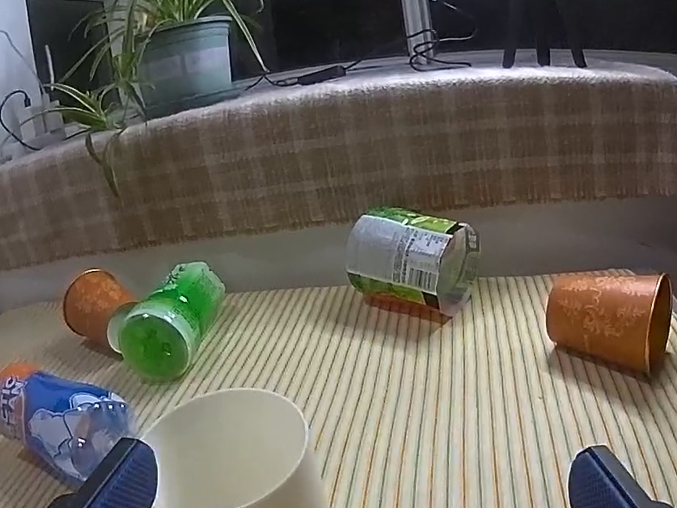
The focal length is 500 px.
**Wider than 5.6in? I mean the labelled can at (402, 255). (yes/no)**
no

**Compute the real length of the labelled can at (402, 255). Roughly is fine. Answer in a sentence.**
I'd guess 5in.

**For the log: distance between the labelled can at (402, 255) and the orange cup at (608, 316)? Roughly is fine. Tell me briefly.**
Straight line: 7in.

**Depth of the orange cup at (608, 316) from the viewer? Roughly is fine. Tell me briefly.**
Close to 12in.

